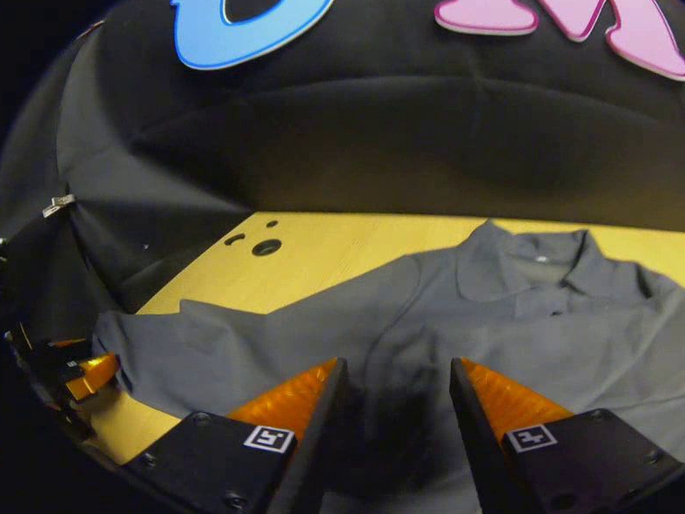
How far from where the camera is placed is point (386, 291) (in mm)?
309

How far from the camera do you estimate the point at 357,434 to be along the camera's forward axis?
17.2 cm

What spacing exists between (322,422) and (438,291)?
239 millimetres

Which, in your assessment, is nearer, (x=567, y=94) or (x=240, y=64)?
(x=567, y=94)

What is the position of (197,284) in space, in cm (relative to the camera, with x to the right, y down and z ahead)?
(-23.8, 5.1, 40.8)

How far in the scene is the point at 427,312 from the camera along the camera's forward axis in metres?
0.271

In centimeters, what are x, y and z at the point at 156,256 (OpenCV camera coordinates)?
(-36.7, 0.4, 45.6)

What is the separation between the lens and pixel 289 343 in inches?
10.53

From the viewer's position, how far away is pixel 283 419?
9.0 cm

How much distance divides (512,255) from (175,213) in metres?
0.566

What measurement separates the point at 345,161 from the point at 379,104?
115mm

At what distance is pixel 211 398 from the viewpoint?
21.4cm

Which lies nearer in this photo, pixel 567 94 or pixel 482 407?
pixel 482 407

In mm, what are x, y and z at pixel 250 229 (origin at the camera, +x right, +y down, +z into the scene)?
(-183, -58, 527)

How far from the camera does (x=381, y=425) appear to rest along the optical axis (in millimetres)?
176

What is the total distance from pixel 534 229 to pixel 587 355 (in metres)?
0.257

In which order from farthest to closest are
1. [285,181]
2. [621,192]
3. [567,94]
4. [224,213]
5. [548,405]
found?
[224,213] > [285,181] > [621,192] > [567,94] > [548,405]

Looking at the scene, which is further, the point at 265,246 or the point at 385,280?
the point at 265,246

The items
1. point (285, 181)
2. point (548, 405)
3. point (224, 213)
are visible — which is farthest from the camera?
point (224, 213)

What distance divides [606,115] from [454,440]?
1.416ft

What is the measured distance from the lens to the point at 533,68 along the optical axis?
189mm

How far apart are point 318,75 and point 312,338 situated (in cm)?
34.8

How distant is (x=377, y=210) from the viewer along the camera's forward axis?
0.459 m
